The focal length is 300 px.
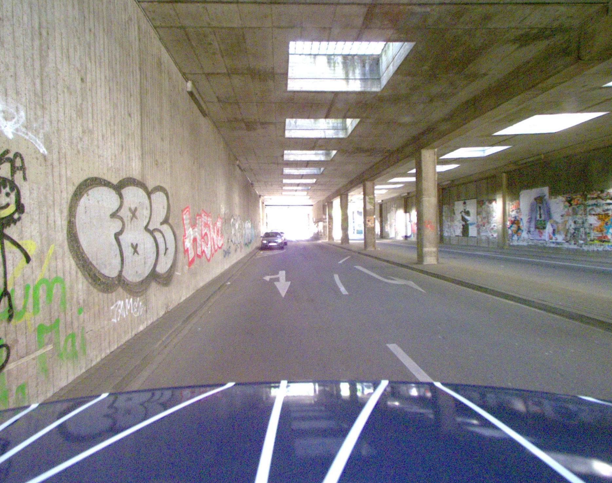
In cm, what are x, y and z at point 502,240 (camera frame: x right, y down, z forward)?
(1157, -8, 1879)

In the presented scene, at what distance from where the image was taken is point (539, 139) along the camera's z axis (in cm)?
1214

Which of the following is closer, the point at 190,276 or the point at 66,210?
the point at 66,210

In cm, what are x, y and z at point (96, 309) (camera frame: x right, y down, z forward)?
(-241, 77, 325)

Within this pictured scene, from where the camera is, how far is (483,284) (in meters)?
7.83

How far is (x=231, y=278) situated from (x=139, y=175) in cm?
611

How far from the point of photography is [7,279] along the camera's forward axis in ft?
7.04

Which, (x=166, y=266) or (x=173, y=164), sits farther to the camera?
(x=173, y=164)

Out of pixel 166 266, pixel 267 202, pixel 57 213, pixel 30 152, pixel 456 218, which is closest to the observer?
pixel 30 152

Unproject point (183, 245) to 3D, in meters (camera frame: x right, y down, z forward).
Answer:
(-2.69, 0.08, 6.28)

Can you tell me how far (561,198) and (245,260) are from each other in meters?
15.5

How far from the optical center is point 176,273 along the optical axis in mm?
5873

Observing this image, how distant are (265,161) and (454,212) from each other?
16.6 m

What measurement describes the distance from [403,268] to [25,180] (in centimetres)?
1064

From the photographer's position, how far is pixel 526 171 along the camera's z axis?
16948 mm

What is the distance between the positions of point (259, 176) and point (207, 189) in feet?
33.3

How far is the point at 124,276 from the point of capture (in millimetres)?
3831

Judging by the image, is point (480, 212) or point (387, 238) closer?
point (480, 212)

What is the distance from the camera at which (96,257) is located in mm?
3259

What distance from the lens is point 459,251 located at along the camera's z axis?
19872 millimetres

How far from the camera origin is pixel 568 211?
14.8 meters

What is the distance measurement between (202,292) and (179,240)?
2089mm

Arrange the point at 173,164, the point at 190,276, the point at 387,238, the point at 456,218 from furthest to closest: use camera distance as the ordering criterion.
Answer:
1. the point at 387,238
2. the point at 456,218
3. the point at 190,276
4. the point at 173,164
